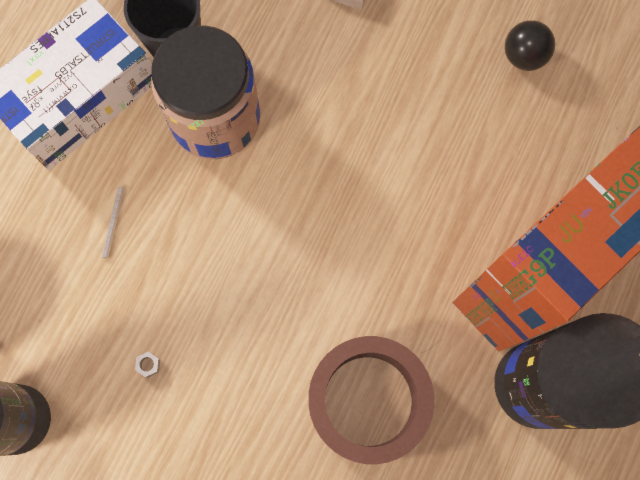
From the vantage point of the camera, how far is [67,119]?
73.9cm

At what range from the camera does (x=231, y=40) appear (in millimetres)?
698

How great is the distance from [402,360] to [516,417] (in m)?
0.111

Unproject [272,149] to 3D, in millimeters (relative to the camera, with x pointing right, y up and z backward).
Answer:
(-44, 84, -795)

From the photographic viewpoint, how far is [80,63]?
0.746 meters

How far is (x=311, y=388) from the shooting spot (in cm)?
69.9

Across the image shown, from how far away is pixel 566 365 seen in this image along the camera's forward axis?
0.553m

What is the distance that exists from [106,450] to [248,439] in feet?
0.402

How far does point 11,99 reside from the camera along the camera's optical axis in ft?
2.422

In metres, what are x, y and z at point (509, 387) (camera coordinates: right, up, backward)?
(0.153, -0.119, -0.690)

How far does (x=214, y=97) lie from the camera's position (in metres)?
0.687

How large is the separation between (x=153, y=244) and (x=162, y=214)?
1.14 inches

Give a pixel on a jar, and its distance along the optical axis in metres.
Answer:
(206, 91), 0.688 metres

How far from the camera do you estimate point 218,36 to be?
69.9cm

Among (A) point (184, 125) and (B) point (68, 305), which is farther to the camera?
(B) point (68, 305)

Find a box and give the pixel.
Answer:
[562,255]

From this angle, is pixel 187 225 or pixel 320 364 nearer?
pixel 320 364

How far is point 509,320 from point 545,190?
0.183m

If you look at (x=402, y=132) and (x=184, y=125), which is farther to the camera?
(x=402, y=132)
